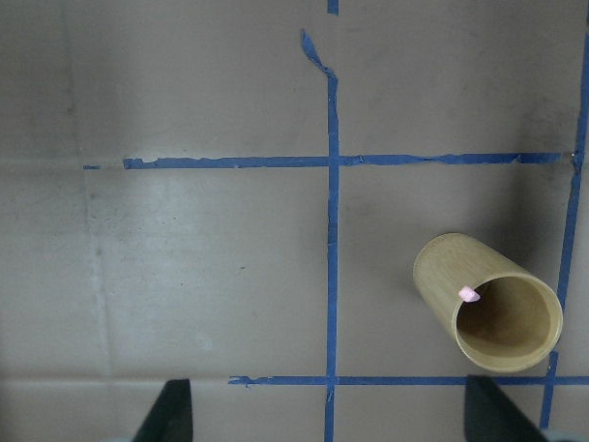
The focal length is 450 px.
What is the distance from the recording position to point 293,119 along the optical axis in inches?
16.94

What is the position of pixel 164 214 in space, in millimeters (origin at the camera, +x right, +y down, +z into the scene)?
(-131, -7, 454)

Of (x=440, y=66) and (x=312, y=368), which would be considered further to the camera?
(x=312, y=368)

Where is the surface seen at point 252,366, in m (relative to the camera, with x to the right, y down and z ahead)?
(-0.045, 0.158, 0.486)

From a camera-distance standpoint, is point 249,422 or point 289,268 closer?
point 289,268

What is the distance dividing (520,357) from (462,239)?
119 mm

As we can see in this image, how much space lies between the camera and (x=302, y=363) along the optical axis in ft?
1.588

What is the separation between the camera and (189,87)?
0.427 metres

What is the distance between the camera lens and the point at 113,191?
45.0 cm

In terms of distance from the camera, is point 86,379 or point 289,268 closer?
point 289,268

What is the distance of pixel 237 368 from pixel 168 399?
37.6cm

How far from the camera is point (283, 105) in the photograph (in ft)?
1.404

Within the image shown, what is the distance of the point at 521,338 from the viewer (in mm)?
366

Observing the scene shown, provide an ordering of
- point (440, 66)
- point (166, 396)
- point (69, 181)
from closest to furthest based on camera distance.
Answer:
point (166, 396) < point (440, 66) < point (69, 181)

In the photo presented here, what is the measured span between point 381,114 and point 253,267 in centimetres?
19.8

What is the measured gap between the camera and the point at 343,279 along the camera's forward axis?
0.463 meters

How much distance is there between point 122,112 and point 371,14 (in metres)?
0.253

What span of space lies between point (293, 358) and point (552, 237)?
0.294 m

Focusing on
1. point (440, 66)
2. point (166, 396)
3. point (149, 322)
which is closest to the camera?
point (166, 396)

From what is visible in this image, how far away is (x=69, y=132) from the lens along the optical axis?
439mm

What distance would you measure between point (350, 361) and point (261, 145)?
0.813ft

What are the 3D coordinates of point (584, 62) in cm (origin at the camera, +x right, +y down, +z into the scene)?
(26.9, -14.7, 41.2)

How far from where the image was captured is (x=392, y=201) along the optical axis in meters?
0.444
